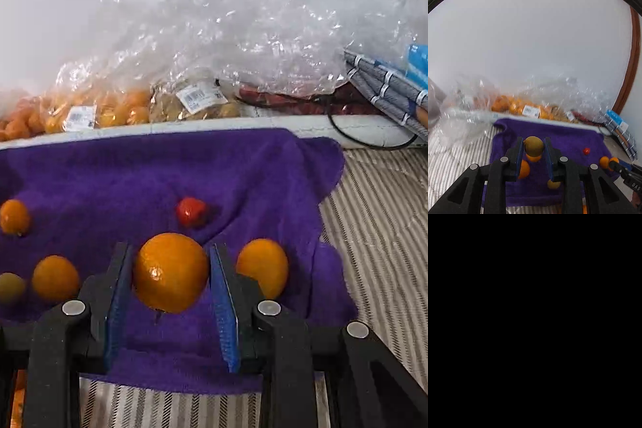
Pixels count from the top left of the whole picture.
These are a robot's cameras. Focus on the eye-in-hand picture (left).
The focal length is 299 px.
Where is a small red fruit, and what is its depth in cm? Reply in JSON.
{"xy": [192, 210], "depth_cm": 21.7}
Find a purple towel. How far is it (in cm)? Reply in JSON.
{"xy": [126, 176], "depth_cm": 29.3}
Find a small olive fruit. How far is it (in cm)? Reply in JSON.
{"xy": [9, 286], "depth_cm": 18.7}
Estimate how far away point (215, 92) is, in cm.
34.4
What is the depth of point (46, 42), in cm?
41.2
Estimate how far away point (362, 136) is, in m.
0.252
